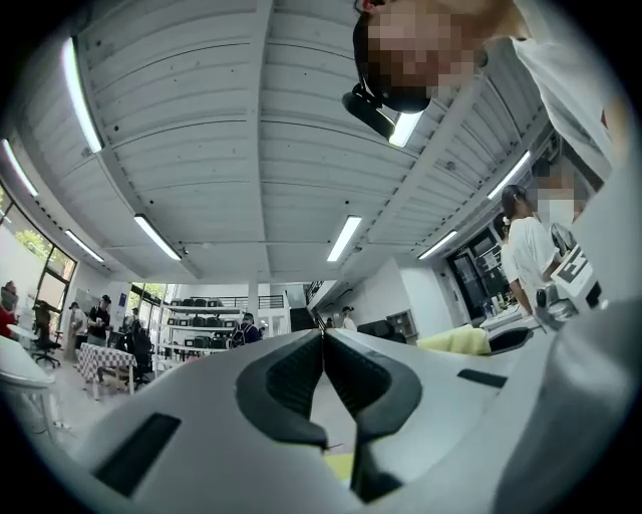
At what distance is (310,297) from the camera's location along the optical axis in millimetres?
5921

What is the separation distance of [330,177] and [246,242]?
1765 mm

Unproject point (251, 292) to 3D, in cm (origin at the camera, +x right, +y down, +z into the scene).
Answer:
(-167.1, 88.5, 342.4)

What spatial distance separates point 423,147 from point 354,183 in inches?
41.04

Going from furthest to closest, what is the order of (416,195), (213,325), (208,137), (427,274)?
(427,274)
(213,325)
(416,195)
(208,137)

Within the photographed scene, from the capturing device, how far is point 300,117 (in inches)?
44.82

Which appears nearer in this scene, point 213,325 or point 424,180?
point 424,180

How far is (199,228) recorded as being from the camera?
6.814 ft

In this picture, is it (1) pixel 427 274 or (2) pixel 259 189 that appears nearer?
(2) pixel 259 189

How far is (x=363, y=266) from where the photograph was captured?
13.699ft

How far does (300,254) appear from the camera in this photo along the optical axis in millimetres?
3300

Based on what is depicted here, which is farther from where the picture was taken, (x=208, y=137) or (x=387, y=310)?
(x=387, y=310)

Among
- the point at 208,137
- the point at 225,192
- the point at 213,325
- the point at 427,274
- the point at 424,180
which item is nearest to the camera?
the point at 208,137

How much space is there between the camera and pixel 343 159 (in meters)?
1.586

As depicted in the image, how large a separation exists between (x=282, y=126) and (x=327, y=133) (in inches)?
17.91

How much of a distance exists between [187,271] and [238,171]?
276.0 cm

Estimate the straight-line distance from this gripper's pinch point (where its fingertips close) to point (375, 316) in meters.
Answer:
4.891

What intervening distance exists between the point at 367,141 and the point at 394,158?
45.6 centimetres

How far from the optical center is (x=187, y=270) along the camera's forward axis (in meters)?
2.726

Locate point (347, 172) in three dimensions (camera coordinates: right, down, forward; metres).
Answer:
(0.336, -1.050, 1.747)

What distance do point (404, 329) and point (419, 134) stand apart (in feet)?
12.817

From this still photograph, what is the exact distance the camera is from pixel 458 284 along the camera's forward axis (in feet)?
13.367

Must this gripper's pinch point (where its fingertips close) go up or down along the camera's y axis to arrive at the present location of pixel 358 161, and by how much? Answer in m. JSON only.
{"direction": "up", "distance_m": 1.195}

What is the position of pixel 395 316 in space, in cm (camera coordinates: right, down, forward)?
(195.9, 159.0, 358.4)

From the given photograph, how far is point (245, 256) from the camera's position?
9.732 ft

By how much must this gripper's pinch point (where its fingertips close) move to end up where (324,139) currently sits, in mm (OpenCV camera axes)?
(32, -1274, 1246)

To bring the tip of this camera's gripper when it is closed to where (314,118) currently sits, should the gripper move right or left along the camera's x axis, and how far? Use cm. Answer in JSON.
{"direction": "left", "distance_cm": 6.7}
